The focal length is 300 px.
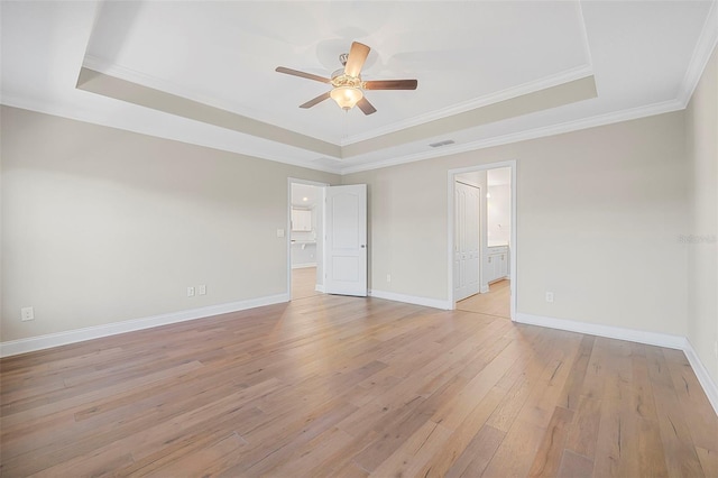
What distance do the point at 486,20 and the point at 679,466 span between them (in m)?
2.99

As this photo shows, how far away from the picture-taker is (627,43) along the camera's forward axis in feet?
6.96

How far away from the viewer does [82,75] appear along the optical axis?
2758 mm

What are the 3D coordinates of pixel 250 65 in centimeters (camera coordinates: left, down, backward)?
(105, -168, -287)

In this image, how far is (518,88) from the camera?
3256mm

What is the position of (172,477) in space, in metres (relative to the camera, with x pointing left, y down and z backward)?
(0.92, 1.18, -1.47)

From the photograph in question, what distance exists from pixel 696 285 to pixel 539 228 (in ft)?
4.94

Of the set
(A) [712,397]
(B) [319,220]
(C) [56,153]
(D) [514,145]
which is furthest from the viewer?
(B) [319,220]

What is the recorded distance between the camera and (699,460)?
1566 millimetres

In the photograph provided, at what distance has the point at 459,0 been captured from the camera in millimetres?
2033

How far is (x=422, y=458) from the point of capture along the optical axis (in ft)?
5.22

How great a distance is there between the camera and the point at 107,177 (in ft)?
11.5

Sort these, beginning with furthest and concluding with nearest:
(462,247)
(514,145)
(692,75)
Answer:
(462,247) → (514,145) → (692,75)

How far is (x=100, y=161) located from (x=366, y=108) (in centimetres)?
315

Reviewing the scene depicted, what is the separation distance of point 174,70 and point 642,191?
5093 mm

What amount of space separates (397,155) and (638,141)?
3.08 m

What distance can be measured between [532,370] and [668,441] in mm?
943

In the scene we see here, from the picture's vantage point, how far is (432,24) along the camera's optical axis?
2.27 meters

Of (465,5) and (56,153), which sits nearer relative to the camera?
(465,5)

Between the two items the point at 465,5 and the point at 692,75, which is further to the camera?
the point at 692,75

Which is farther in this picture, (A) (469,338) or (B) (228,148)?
(B) (228,148)

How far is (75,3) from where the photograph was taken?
6.05 ft

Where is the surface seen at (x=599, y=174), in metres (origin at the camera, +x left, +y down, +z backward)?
(-2.84, -0.76, -3.49)
